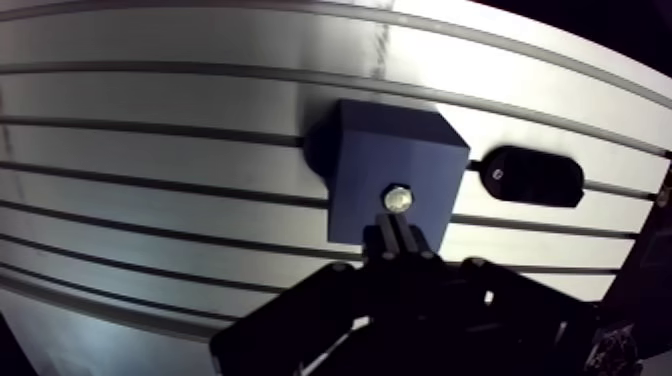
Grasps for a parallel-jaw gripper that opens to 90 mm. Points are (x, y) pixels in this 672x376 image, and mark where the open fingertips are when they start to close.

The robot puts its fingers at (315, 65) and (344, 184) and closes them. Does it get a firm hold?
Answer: No

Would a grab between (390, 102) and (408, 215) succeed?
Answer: Yes

